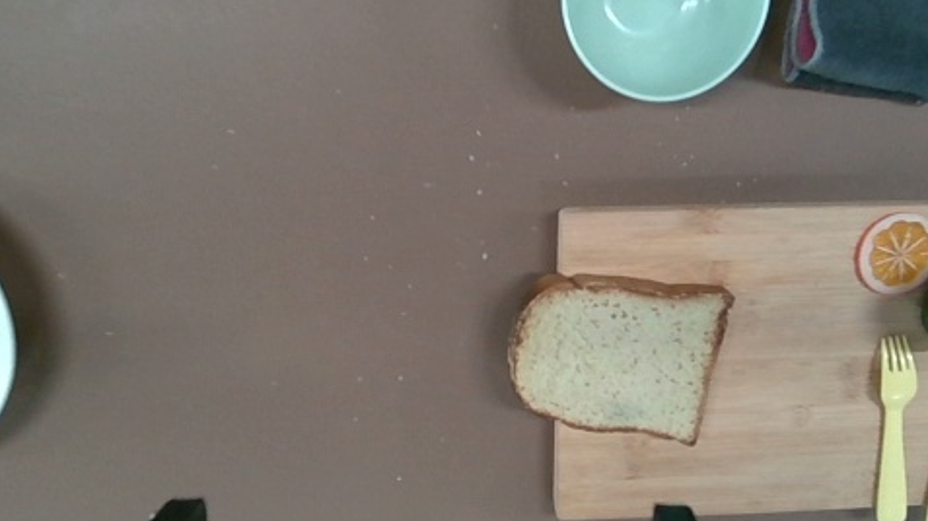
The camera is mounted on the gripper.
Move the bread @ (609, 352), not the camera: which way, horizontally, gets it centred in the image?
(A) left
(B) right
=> (A) left
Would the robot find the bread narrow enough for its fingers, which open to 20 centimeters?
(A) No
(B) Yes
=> (B) Yes
